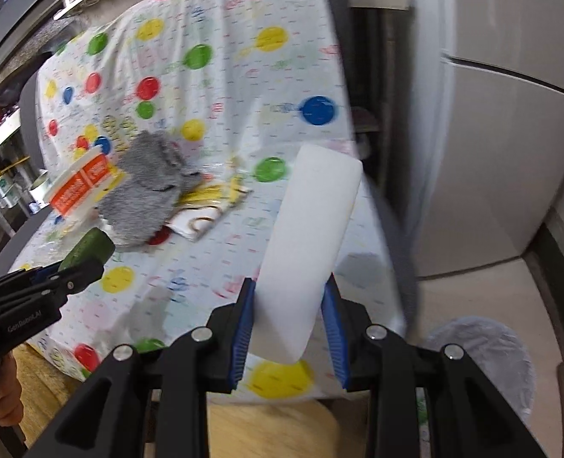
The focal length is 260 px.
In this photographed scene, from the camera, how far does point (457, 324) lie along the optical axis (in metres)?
0.343

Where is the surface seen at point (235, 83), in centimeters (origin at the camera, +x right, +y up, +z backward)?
(-7.3, 22.7, -36.0)

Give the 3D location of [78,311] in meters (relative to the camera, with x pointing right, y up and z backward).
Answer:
(-0.251, -0.103, -0.239)

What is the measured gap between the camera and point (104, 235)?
0.615ft

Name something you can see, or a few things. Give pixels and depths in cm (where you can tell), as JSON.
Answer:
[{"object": "white sponge", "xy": [308, 249], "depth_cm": 11.3}, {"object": "lined bin", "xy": [495, 360]}]

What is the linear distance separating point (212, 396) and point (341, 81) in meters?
0.415

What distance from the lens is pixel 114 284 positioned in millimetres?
265

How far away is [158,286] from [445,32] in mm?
553

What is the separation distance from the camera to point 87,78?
1.104ft

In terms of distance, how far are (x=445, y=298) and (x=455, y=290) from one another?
1.98 inches

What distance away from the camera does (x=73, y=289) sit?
5.68 inches

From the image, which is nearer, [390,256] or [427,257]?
[390,256]

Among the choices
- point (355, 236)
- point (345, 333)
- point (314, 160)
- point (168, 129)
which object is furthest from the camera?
point (168, 129)

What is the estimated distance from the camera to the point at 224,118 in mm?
384

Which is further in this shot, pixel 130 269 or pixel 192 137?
pixel 192 137

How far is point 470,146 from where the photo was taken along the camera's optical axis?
1.259 feet

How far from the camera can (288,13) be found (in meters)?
0.299

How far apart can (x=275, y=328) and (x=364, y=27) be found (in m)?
0.583
